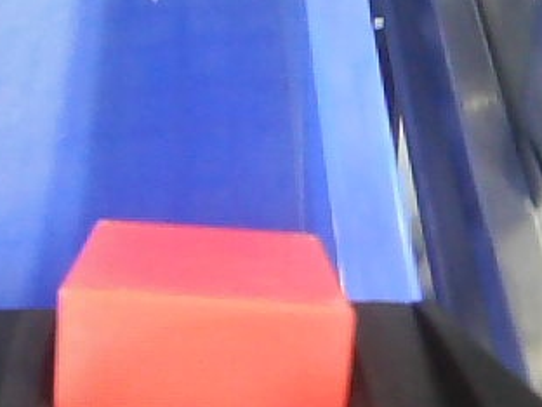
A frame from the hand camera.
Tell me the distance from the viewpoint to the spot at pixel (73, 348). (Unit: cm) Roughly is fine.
9 centimetres
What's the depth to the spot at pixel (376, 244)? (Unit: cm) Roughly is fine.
20 centimetres
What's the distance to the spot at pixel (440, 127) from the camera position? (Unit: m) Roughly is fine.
0.47 metres
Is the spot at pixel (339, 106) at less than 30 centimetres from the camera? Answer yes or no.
Yes
